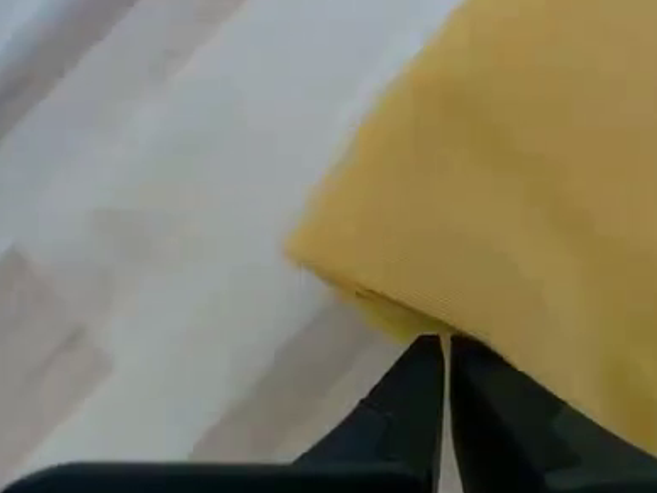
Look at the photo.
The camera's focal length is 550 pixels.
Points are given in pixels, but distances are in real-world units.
Next, the distance between the point at [620, 271] and the point at [56, 341]. Roughly is fine. My estimate is 15 centimetres.
If you stretched a string from the point at [297, 434] straight to the point at [353, 322], how long would it be? Roughly is fine. Close to 3 centimetres.
Where along the depth axis is the point at [620, 271], counting from the camera? Roughly is fine. The camera is 12 centimetres from the point at [620, 271].
Which has the larger depth value, the point at [215, 341] or the point at [481, 398]? That would be the point at [215, 341].
Is the point at [353, 322] farther from the camera than the point at [607, 485], or is it the other way around? The point at [353, 322] lies farther out.
What's the range from the camera to the point at [56, 341]? Roughly is fine. That's 16 centimetres.
The point at [297, 434] is how far from the camera? Roughly is fine. Its depth is about 14 centimetres.
How far off is the point at [607, 485] from the point at [215, 341]? Roughly is fine. Around 12 centimetres, point to point.
